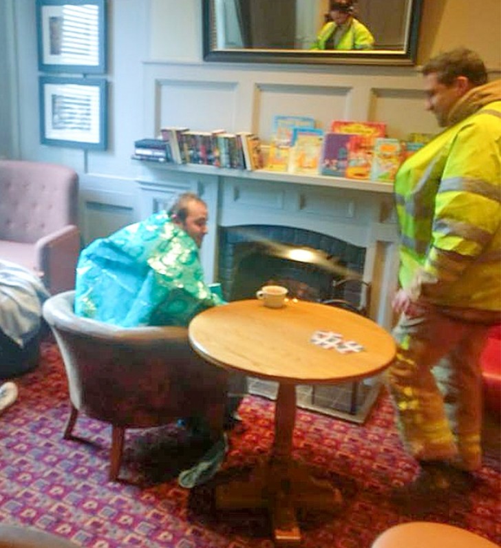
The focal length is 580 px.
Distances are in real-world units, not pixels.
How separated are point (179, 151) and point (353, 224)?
1.05m

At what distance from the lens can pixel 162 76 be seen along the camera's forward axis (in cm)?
340

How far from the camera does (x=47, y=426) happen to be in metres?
2.48

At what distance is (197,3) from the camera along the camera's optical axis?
10.6ft

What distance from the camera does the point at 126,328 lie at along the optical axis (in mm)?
1997

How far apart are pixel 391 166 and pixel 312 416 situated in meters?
1.26

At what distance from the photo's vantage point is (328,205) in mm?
3119

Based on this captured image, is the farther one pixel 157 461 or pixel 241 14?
pixel 241 14

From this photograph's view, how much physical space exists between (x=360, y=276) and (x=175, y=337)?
4.91 feet

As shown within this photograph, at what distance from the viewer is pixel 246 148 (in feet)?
10.1

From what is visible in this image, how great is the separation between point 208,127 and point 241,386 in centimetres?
158

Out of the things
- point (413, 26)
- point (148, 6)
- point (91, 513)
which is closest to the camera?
point (91, 513)

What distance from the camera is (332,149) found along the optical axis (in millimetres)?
2953

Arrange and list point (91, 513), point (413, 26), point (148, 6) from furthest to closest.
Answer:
point (148, 6) > point (413, 26) > point (91, 513)

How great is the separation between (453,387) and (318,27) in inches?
74.8

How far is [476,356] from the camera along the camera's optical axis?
2143 millimetres

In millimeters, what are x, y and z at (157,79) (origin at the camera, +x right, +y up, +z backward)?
(-548, 1142, -3424)

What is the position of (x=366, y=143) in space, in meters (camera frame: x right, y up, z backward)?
(0.58, 0.65, -2.89)

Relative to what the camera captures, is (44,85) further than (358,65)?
Yes

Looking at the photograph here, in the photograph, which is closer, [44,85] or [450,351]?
[450,351]

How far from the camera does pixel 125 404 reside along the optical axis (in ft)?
6.81

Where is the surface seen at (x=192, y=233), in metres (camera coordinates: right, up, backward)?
(-0.23, 0.16, -2.33)

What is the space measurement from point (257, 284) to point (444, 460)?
1.79m
